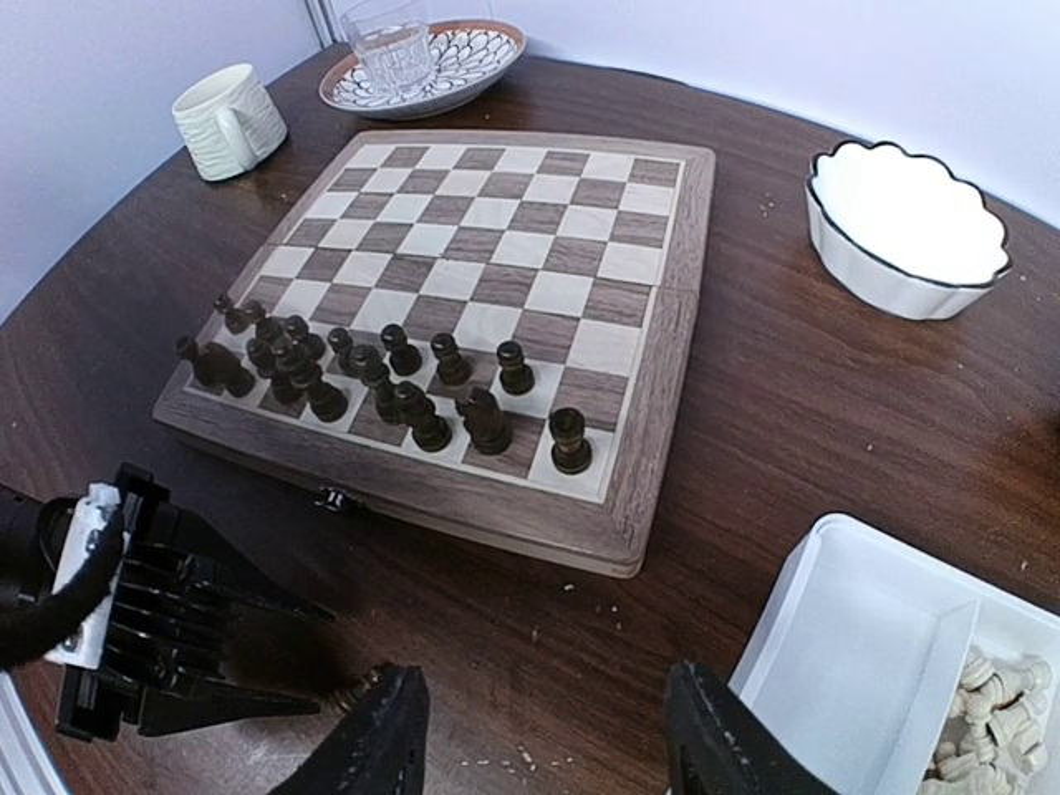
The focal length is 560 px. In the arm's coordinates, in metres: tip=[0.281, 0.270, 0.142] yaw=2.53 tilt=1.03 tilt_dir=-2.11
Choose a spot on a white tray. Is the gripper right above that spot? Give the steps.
White tray: pixel (848, 671)
Going straight down, the gripper lands at: (589, 718)
Gap right in the image ≈ 0.110 m
Gap up in the image ≈ 0.006 m
Image right, in the arm's axes = (cos(yaw), sin(yaw)) = (cos(2.53), sin(2.53)) = (-0.819, 0.574)
Image up, in the arm's axes = (-sin(yaw), cos(yaw)) = (-0.574, -0.819)
Move = gap right * image right + gap up * image up = 0.110 * (-0.819, 0.574) + 0.006 * (-0.574, -0.819) = (-0.094, 0.058) m
New position = tip + move = (0.281, 0.270) + (-0.094, 0.058) = (0.187, 0.328) m
Length of the move = sqrt((-0.094)^2 + 0.058^2) = 0.110 m
Lined up (within 0.02 m)? 0.110 >= 0.02, so no
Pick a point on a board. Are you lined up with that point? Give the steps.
Board: pixel (557, 244)
Going straight down, the gripper lands at: (589, 718)
Gap right in the image ≈ -0.004 m
Gap up in the image ≈ 0.239 m
Image right, in the arm's axes = (cos(yaw), sin(yaw)) = (cos(2.53), sin(2.53)) = (-0.819, 0.574)
Image up, in the arm's axes = (-sin(yaw), cos(yaw)) = (-0.574, -0.819)
Move = gap right * image right + gap up * image up = -0.004 * (-0.819, 0.574) + 0.239 * (-0.574, -0.819) = (-0.134, -0.198) m
New position = tip + move = (0.281, 0.270) + (-0.134, -0.198) = (0.147, 0.072) m
Length of the move = sqrt((-0.134)^2 + (-0.198)^2) = 0.239 m
Lined up (within 0.02 m)? 0.239 >= 0.02, so no
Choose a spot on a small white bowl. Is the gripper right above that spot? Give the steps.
Small white bowl: pixel (906, 232)
Going straight down, the gripper lands at: (589, 718)
Gap right in the image ≈ 0.234 m
Gap up in the image ≈ 0.259 m
Image right, in the arm's axes = (cos(yaw), sin(yaw)) = (cos(2.53), sin(2.53)) = (-0.819, 0.574)
Image up, in the arm's axes = (-sin(yaw), cos(yaw)) = (-0.574, -0.819)
Move = gap right * image right + gap up * image up = 0.234 * (-0.819, 0.574) + 0.259 * (-0.574, -0.819) = (-0.340, -0.078) m
New position = tip + move = (0.281, 0.270) + (-0.340, -0.078) = (-0.059, 0.192) m
Length of the move = sqrt((-0.340)^2 + (-0.078)^2) = 0.349 m
Lined up (within 0.02 m)? 0.349 >= 0.02, so no
